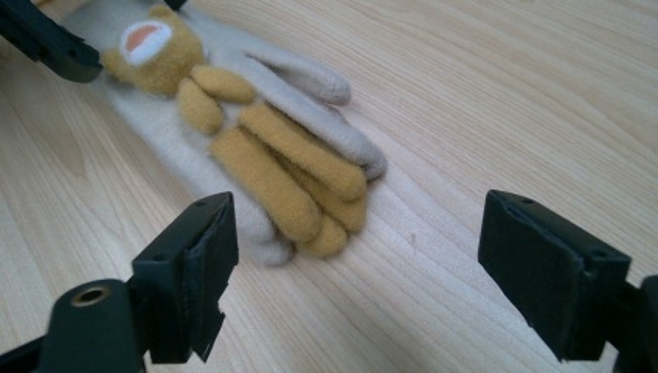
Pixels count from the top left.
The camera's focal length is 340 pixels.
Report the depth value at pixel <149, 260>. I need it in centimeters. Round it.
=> 6 centimeters
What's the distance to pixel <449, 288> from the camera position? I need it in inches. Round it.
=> 6 inches
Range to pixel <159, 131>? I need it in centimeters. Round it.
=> 17 centimeters
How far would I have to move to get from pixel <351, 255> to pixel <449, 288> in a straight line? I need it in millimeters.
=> 45 millimeters
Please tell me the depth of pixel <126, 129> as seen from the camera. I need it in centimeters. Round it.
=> 21 centimeters
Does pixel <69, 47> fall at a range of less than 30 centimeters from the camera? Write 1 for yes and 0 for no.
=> 1
